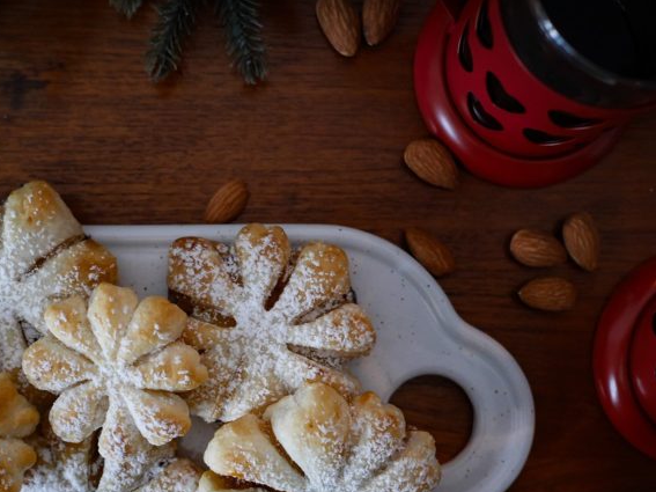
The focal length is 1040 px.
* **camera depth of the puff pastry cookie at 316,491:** 35.9 centimeters.
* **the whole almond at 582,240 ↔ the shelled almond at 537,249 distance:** 1.8 centimeters.
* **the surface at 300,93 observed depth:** 39.9 centimeters.
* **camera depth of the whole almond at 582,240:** 39.6 centimeters.
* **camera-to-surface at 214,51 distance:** 39.8 centimeters.
